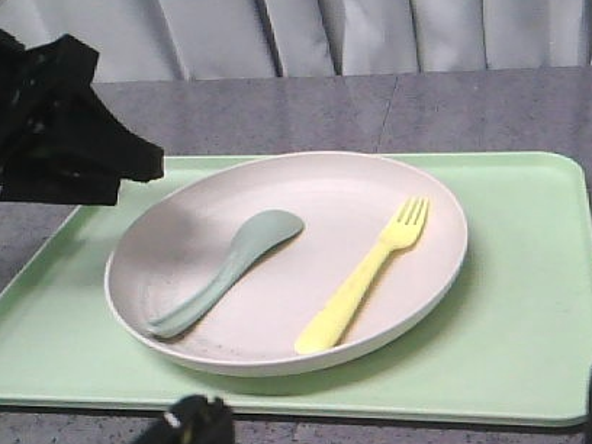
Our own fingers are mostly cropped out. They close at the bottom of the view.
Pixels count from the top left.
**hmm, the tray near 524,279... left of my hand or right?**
Right

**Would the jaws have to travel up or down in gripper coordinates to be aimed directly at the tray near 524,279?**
Down

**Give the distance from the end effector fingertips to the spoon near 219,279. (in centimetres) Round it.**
Approximately 36 cm

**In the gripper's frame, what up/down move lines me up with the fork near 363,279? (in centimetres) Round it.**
10 cm down

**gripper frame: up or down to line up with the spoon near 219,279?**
Down

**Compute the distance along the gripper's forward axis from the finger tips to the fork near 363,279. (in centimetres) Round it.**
Approximately 31 cm

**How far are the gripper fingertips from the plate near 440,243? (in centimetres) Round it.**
Approximately 35 cm

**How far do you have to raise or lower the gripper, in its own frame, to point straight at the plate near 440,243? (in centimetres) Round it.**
9 cm down

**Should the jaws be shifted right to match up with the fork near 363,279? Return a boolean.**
False

